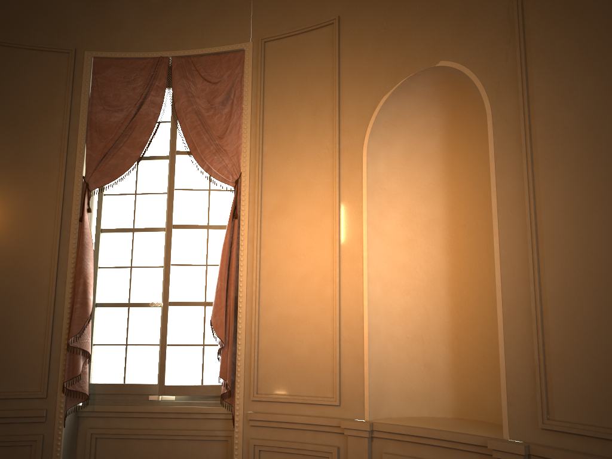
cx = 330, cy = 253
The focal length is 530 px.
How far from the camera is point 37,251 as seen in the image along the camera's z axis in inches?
162

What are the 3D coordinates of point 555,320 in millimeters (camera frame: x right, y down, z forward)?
(1111, 326, 2616)

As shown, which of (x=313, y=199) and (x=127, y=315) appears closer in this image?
(x=313, y=199)

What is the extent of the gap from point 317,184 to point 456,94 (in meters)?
1.14

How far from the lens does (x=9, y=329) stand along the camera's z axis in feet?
13.1

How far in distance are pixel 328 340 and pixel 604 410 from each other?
1.77 m

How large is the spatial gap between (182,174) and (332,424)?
2.33m

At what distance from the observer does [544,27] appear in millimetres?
2821

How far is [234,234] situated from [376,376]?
151cm

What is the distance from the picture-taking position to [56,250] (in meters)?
4.11

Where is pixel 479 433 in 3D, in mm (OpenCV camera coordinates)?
(834, 1001, 2962)

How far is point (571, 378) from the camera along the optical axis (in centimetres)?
252

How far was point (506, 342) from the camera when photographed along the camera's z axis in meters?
2.83

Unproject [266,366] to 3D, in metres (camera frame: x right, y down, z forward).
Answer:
(-0.46, 0.81, 3.81)

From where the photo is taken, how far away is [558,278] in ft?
8.60

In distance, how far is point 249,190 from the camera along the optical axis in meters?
4.08

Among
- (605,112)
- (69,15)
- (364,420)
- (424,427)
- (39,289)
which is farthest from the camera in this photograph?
(69,15)

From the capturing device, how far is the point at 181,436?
4091 millimetres

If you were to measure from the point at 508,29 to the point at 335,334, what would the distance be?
214 cm

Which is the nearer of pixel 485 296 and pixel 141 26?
pixel 485 296

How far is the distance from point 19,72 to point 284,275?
275 centimetres

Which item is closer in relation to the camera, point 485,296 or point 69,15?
point 485,296

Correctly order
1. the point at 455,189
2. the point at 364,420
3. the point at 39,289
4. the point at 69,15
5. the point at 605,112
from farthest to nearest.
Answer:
the point at 69,15 > the point at 39,289 > the point at 455,189 > the point at 364,420 > the point at 605,112
